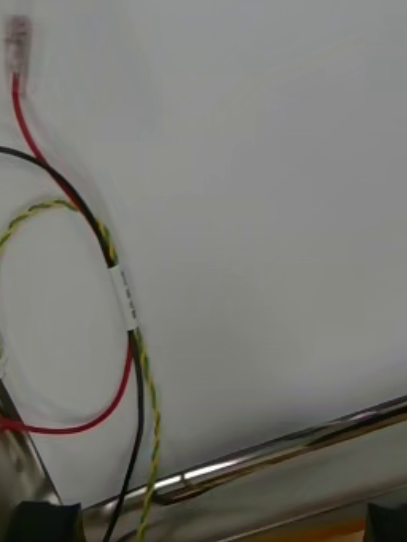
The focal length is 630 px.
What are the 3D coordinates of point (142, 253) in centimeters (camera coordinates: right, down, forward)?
(-2.0, -0.6, 20.9)

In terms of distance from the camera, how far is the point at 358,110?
187mm

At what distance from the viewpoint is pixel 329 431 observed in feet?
0.730

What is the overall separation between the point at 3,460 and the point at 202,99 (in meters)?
0.144

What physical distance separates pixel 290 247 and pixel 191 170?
4.0cm

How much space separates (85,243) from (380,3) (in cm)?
11.9

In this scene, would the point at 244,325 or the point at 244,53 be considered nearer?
the point at 244,53

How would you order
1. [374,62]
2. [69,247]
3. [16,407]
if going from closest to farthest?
[374,62] → [69,247] → [16,407]

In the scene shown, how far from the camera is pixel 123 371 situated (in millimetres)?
225

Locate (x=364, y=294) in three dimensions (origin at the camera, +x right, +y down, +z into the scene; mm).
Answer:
(53, 8, 207)

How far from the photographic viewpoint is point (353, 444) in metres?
0.217

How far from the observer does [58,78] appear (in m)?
0.192

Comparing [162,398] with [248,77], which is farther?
[162,398]

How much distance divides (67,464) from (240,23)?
16.8 cm

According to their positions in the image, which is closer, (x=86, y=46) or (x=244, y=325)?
(x=86, y=46)

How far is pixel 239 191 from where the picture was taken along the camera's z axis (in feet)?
0.653

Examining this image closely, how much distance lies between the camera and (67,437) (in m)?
0.237

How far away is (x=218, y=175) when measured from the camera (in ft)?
0.649

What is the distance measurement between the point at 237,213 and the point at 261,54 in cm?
5.0

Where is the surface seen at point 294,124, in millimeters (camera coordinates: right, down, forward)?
(28, -45, 190)

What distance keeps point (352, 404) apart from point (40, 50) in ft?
0.513

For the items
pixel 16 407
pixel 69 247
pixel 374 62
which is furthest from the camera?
pixel 16 407

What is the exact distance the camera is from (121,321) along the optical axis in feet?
0.718
